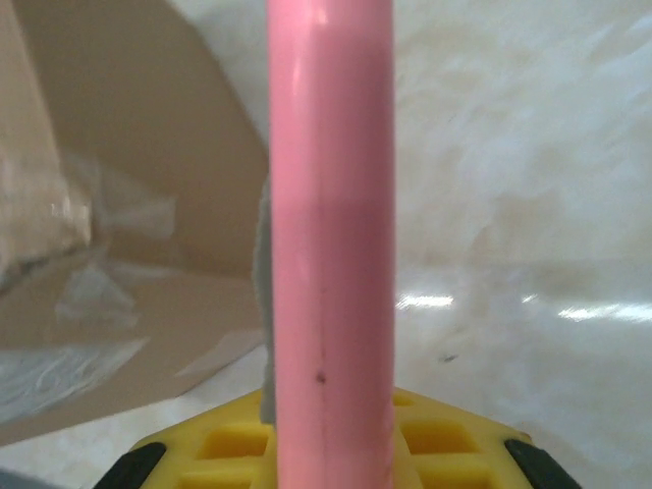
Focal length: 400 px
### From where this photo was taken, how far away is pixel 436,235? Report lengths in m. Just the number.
0.210

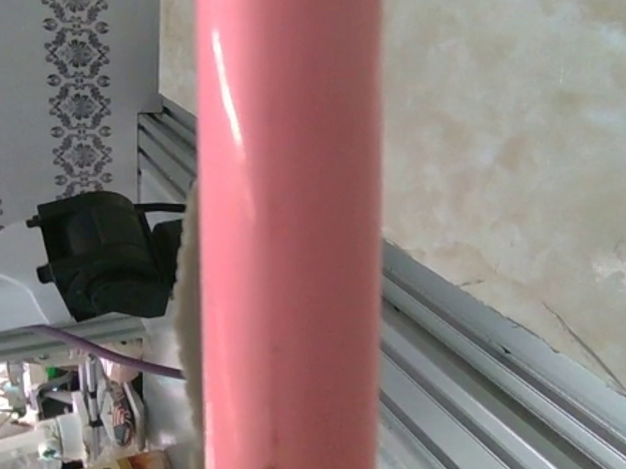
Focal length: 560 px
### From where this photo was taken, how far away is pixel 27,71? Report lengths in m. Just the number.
0.620

